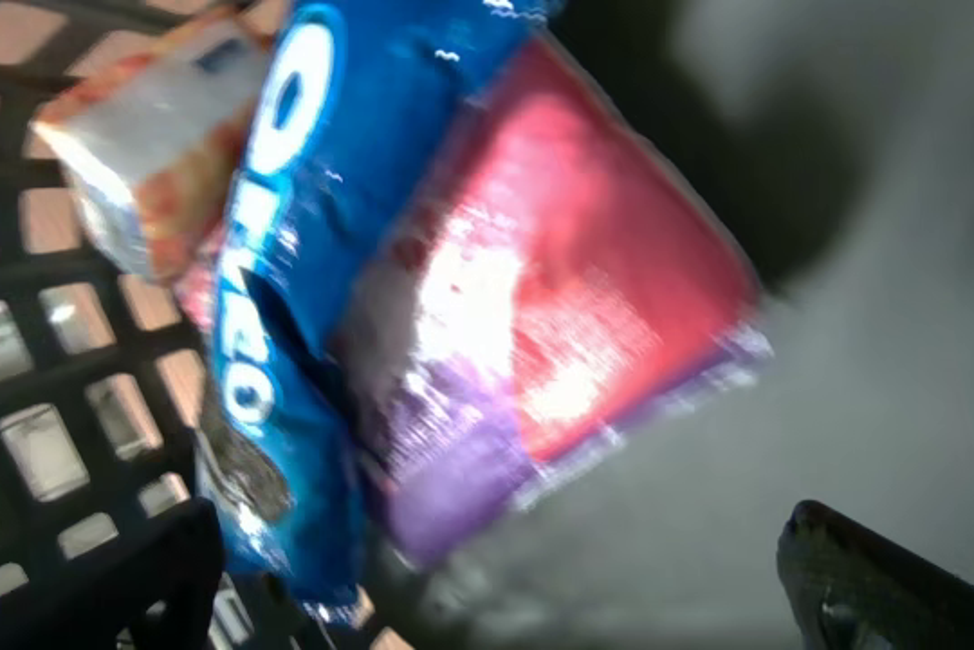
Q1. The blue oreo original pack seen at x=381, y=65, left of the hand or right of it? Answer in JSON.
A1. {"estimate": "left"}

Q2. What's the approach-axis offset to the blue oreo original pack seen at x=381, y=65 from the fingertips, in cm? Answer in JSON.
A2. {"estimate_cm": 3.7}

